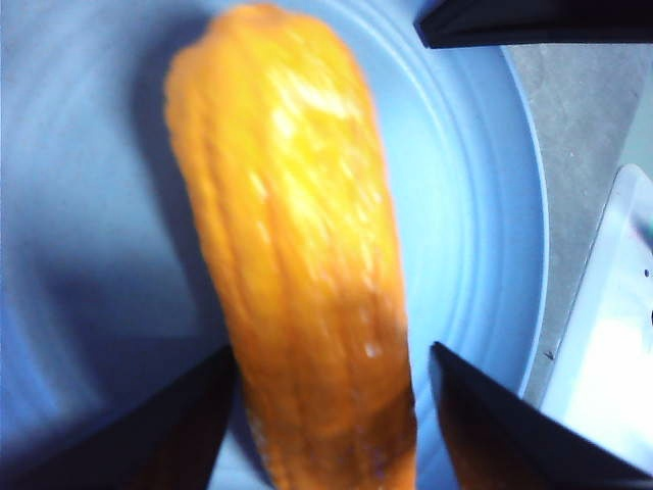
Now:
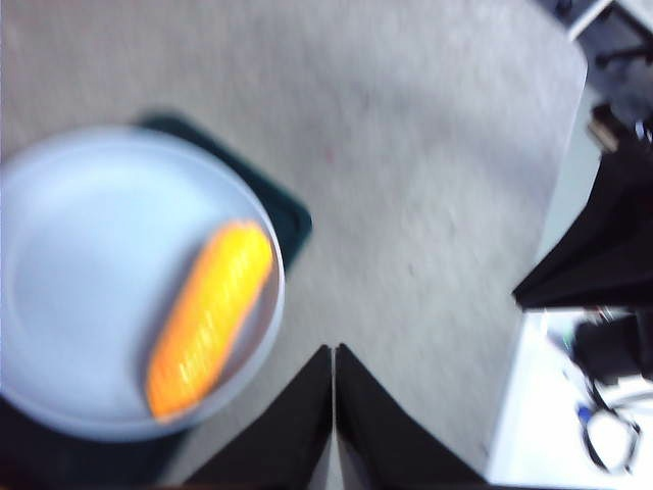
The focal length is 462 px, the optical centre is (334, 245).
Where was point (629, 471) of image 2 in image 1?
out of view
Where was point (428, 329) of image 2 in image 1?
hidden
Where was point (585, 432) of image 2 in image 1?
out of view
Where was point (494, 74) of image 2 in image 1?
out of view
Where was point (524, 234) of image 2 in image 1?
[621, 92]
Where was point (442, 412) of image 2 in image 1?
hidden
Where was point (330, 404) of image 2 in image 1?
on the gripper
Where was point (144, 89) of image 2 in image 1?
out of view
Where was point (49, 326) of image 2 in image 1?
out of view
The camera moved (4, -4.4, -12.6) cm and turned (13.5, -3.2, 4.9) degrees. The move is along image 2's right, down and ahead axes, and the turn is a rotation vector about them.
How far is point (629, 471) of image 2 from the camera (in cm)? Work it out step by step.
Same point in image 1: out of view, so can't triangulate
Depth ≈ 45.4 cm
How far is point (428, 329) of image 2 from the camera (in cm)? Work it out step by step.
Same point in image 1: hidden, so can't triangulate
Depth ≈ 42.5 cm
